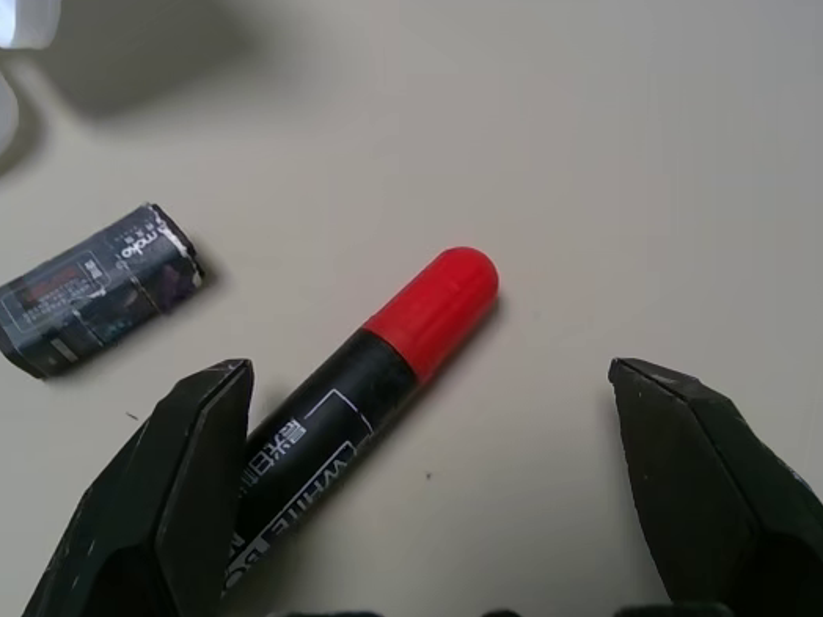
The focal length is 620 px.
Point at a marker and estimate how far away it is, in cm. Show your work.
Pixel: (308, 441)
Edges: (311, 376), (371, 436)
Size in the image = sqrt((371 - 311)^2 + (436 - 376)^2) = 85 px
Real size: about 1.7 cm
Depth = focal length * real size / size in the image = 620 * 1.7 / 85 = 12.4 cm
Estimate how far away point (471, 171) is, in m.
0.158
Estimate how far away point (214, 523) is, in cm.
9.7
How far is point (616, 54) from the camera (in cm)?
17.6
